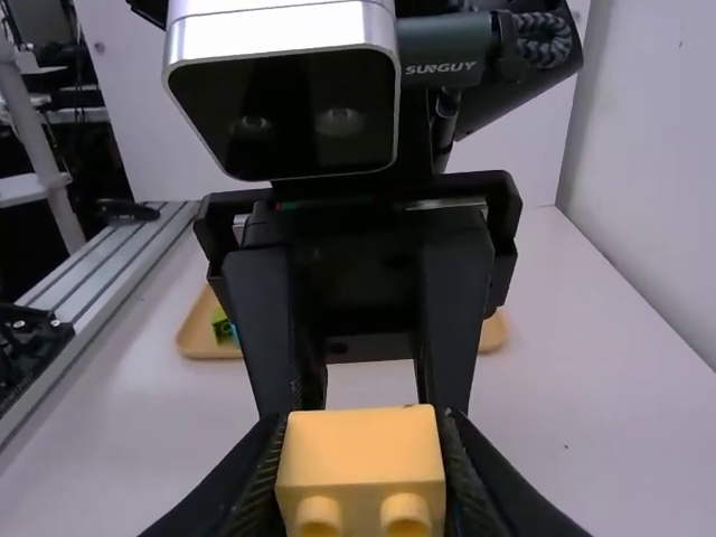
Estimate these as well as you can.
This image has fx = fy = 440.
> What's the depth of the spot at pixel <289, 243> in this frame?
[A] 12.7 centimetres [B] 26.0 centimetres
[A] 12.7 centimetres
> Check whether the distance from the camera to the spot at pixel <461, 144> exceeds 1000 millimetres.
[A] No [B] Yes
[A] No
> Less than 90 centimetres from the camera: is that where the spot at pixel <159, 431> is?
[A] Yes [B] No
[A] Yes
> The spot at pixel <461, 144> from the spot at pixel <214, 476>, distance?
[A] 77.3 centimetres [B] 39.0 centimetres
[A] 77.3 centimetres
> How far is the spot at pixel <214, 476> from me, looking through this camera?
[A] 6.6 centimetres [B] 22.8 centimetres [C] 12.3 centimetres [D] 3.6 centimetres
[A] 6.6 centimetres
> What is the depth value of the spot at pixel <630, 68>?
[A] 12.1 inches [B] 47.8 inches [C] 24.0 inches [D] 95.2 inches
[C] 24.0 inches
